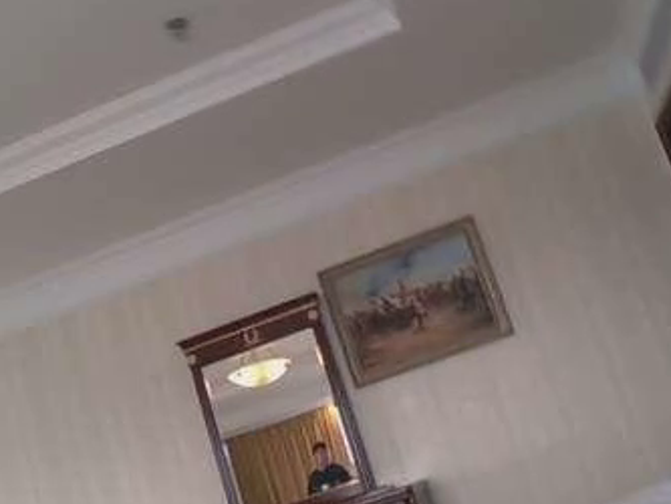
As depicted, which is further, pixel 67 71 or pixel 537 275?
pixel 537 275

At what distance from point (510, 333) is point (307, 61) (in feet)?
4.949

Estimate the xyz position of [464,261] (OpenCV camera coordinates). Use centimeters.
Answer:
(60.6, 4.7, 371.0)

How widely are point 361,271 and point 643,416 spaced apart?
1.450 metres

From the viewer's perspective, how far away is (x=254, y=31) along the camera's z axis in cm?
297.7

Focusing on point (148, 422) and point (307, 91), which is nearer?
point (307, 91)

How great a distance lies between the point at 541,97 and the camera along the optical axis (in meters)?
3.779

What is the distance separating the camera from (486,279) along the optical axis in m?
3.665

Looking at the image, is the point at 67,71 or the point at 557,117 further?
the point at 557,117

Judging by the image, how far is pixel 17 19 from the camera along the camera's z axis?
99.94 inches

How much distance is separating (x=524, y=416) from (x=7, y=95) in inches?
96.37

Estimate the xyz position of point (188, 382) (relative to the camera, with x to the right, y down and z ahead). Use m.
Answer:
(-0.721, 0.643, 3.880)

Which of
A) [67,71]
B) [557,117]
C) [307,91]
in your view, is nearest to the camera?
[67,71]

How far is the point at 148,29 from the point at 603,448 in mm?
2493

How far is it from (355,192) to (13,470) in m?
2.230

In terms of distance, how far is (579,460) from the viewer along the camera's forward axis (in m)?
3.387

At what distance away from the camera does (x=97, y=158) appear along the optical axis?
10.574ft

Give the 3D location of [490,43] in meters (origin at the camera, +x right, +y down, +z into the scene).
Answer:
(0.639, -0.847, 3.331)

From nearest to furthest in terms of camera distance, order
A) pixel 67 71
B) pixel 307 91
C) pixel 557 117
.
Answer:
pixel 67 71 → pixel 307 91 → pixel 557 117

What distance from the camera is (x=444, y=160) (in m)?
3.846

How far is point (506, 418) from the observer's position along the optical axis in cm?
350.3

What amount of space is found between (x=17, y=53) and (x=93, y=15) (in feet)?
0.965

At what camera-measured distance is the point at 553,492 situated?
337.9 cm
